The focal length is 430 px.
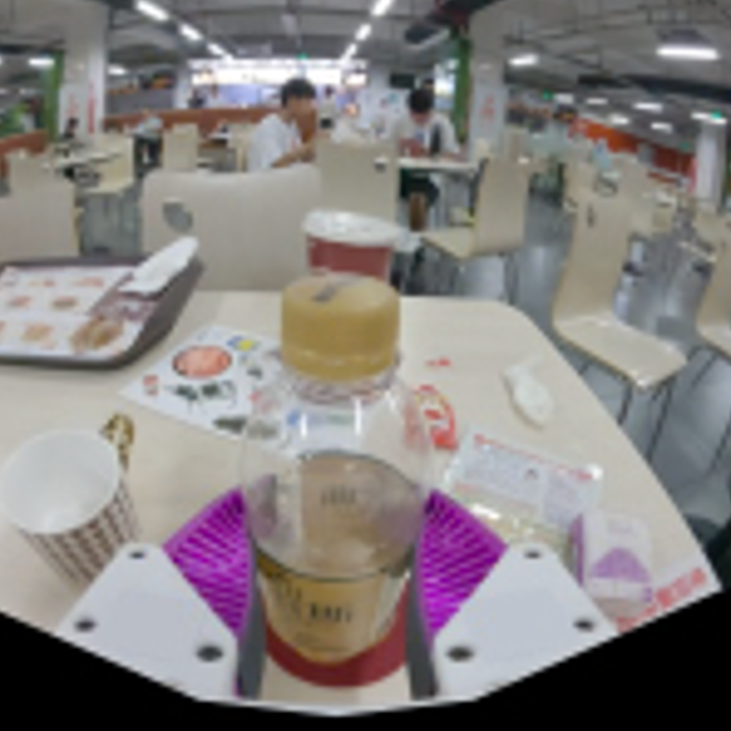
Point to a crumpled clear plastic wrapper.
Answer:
[526,496]

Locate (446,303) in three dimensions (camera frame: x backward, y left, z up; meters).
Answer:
(-0.567, -0.110, 0.081)

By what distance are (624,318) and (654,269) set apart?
1930 mm

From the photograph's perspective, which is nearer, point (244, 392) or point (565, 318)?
point (244, 392)

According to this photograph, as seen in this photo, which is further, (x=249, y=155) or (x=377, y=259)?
(x=249, y=155)

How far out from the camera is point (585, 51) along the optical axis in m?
4.921

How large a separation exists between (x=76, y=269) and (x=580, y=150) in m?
6.633

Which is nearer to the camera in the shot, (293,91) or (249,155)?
(293,91)

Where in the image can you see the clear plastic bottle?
[338, 506]

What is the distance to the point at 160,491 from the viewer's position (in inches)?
10.13

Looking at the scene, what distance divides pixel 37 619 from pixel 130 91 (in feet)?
26.357

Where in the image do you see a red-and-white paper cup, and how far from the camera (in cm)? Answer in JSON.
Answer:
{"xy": [353, 254], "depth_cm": 36.9}

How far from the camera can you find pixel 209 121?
546.6cm

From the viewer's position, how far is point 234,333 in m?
0.442

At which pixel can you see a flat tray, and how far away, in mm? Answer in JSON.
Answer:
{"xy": [41, 308], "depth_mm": 425}

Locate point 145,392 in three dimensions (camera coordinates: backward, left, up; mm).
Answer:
(-341, 190, -27)

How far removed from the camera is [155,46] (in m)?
5.253

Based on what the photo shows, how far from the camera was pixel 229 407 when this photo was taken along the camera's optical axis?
0.340m

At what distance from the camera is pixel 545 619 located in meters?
0.071

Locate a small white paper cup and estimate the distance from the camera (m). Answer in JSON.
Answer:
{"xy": [71, 501], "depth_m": 0.217}

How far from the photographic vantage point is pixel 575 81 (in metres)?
5.864

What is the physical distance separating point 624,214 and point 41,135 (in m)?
6.937
